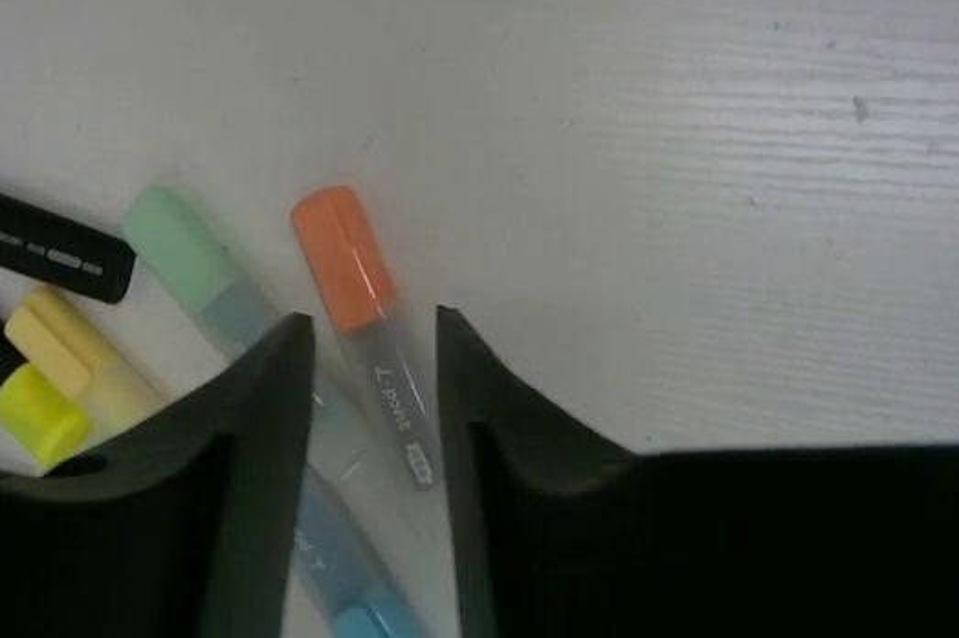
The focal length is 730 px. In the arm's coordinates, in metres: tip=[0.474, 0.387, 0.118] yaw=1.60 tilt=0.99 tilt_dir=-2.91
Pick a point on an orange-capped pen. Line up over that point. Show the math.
Orange-capped pen: at (332, 228)
Where the gripper would land: (464, 313)
Gap right in the image: about -0.037 m
Gap up in the image: about 0.027 m
Image right, in the arm's axes = (cos(yaw), sin(yaw)) = (cos(1.60), sin(1.60)) = (-0.029, 1.000)
Image up, in the arm's axes = (-sin(yaw), cos(yaw)) = (-1.000, -0.029)
Move = gap right * image right + gap up * image up = -0.037 * (-0.029, 1.000) + 0.027 * (-1.000, -0.029) = (-0.026, -0.038) m
Target = tip + move = (0.474, 0.387) + (-0.026, -0.038) = (0.448, 0.349) m
Length of the move = sqrt((-0.026)^2 + (-0.038)^2) = 0.046 m
Already lined up (within 0.02 m)? 0.046 >= 0.02, so no
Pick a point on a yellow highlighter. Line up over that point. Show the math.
Yellow highlighter: at (48, 327)
Where the gripper would land: (464, 313)
Gap right in the image: about -0.149 m
Gap up in the image: about -0.005 m
Image right, in the arm's axes = (cos(yaw), sin(yaw)) = (cos(1.60), sin(1.60)) = (-0.029, 1.000)
Image up, in the arm's axes = (-sin(yaw), cos(yaw)) = (-1.000, -0.029)
Move = gap right * image right + gap up * image up = -0.149 * (-0.029, 1.000) + (-0.005) * (-1.000, -0.029) = (0.009, -0.149) m
Target = tip + move = (0.474, 0.387) + (0.009, -0.149) = (0.483, 0.238) m
Length of the move = sqrt(0.009^2 + (-0.149)^2) = 0.149 m
Already lined up (within 0.02 m)? 0.149 >= 0.02, so no
